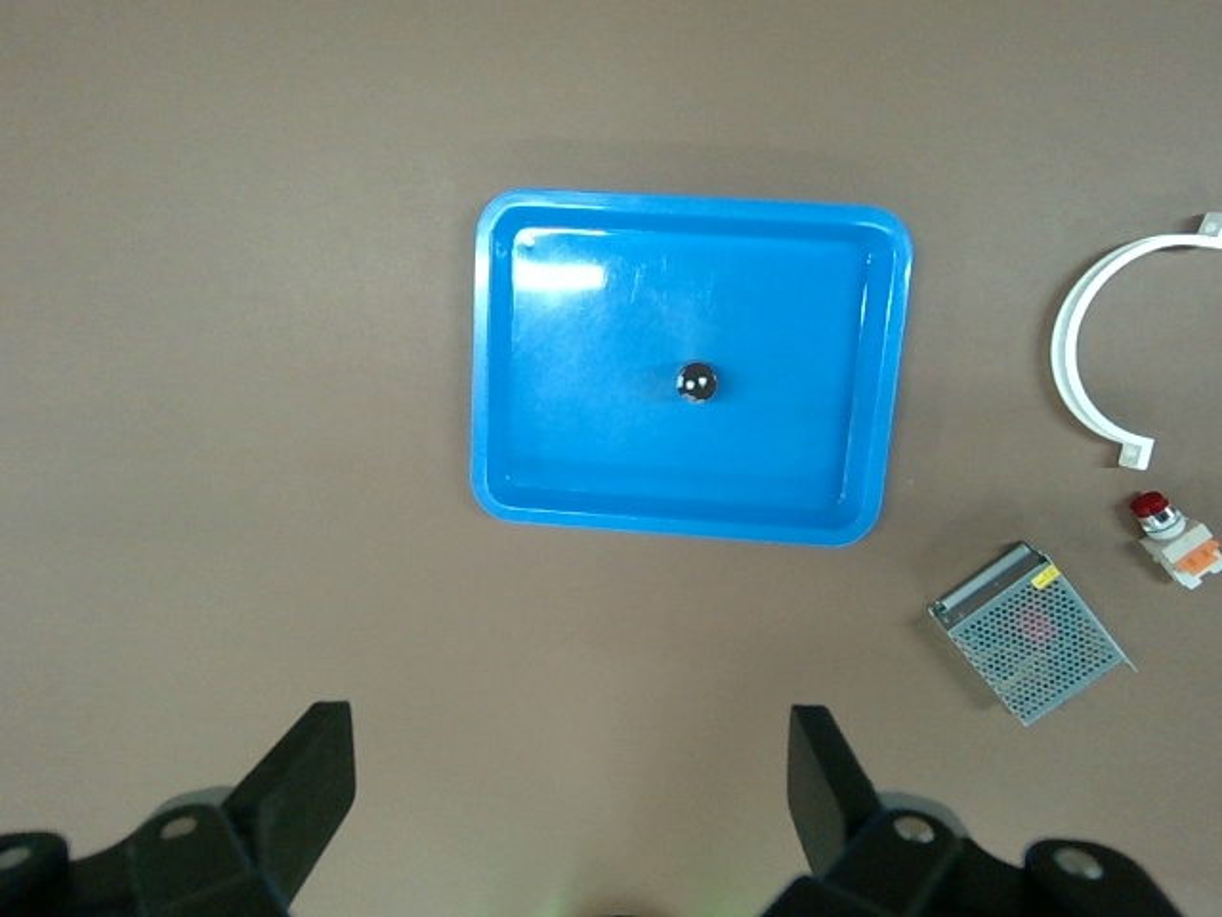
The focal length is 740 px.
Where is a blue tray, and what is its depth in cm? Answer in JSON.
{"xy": [608, 295], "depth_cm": 60.4}
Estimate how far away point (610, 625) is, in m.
0.661
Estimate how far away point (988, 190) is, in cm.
57.0
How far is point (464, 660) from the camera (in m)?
0.678
